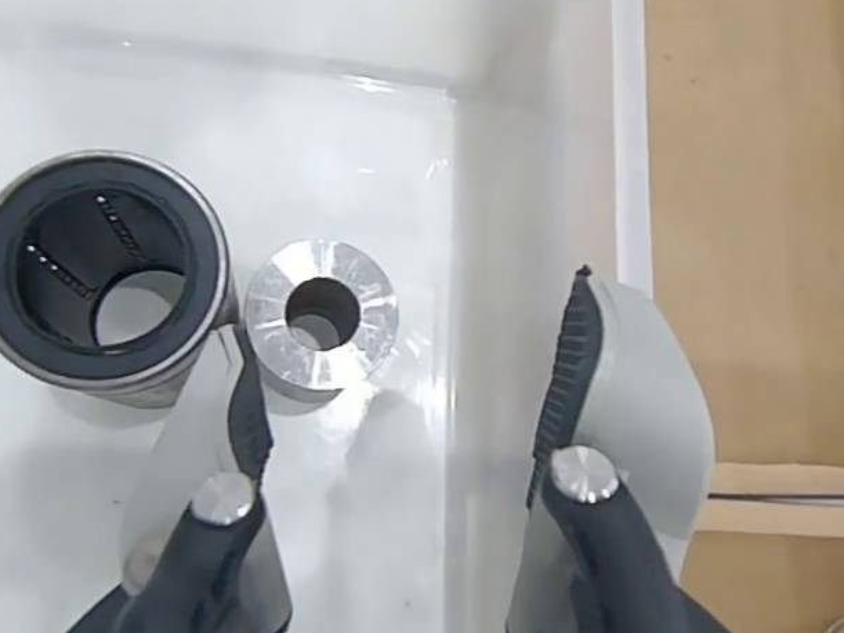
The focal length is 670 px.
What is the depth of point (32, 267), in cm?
14.4
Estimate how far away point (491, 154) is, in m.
0.22
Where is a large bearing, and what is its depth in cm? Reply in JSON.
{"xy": [91, 242], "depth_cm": 16.3}
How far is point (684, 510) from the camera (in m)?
0.10
